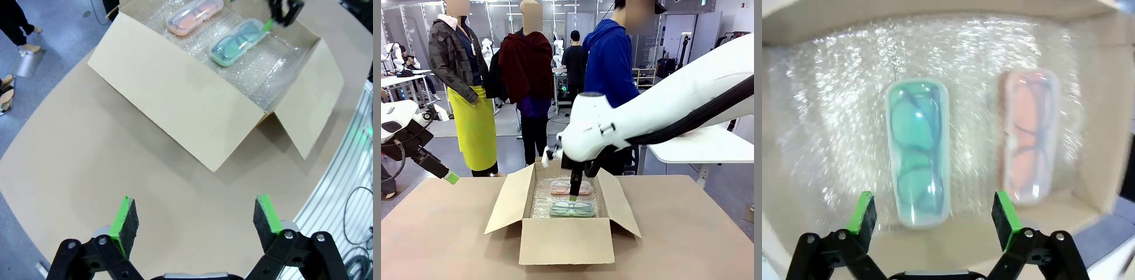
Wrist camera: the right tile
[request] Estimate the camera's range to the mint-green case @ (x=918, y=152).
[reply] 20.1 centimetres.
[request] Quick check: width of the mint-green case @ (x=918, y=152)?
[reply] 6.3 centimetres.
